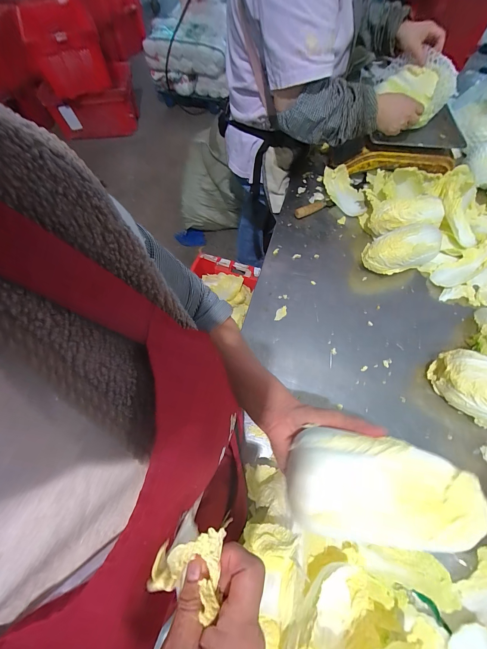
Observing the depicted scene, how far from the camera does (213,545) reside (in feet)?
0.618

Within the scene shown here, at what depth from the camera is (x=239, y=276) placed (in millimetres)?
1268

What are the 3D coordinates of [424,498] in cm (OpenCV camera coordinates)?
(14.7, 14.2, 22.5)

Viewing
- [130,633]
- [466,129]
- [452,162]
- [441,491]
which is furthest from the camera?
[466,129]

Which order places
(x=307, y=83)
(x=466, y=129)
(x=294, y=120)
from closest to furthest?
1. (x=307, y=83)
2. (x=294, y=120)
3. (x=466, y=129)

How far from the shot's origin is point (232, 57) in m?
0.751

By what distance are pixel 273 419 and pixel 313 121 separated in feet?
2.149

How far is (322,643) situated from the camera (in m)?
0.326

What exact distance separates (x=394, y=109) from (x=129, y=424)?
873 mm

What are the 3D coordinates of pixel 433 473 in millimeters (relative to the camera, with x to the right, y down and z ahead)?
(167, 131, 243)

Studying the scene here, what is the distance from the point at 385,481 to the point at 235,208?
1768 mm

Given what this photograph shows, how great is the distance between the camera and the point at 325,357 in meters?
0.586

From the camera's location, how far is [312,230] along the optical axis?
2.455 feet

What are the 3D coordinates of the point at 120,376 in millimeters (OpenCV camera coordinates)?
(-78, 33, 173)

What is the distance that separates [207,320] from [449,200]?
0.696 m

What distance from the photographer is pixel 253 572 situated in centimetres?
17.9

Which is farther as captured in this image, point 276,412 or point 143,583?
point 276,412

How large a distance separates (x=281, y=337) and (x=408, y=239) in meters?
0.352

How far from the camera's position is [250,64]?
0.681m

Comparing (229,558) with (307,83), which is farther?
(307,83)

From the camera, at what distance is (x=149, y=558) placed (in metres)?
0.189

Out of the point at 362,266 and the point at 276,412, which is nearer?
the point at 276,412

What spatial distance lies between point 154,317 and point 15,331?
83 mm
